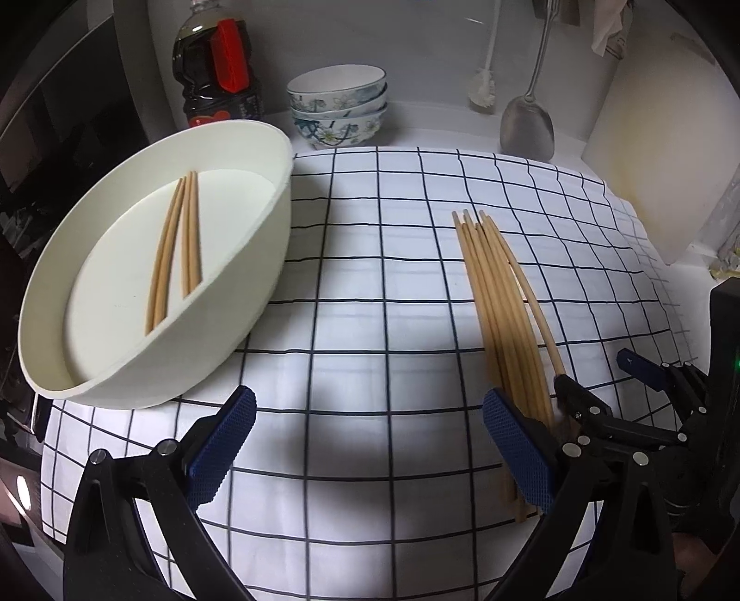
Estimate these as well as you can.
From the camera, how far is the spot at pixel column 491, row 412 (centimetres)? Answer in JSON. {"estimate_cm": 10.2}
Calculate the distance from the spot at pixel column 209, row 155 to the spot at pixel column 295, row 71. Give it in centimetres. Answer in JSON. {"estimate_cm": 17.7}
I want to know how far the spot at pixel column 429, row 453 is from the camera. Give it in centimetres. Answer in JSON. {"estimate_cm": 14.4}
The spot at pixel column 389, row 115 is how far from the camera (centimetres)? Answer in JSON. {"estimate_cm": 34.3}
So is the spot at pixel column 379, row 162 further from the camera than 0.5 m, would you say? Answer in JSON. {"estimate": false}
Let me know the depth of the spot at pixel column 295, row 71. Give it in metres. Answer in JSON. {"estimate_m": 0.277}
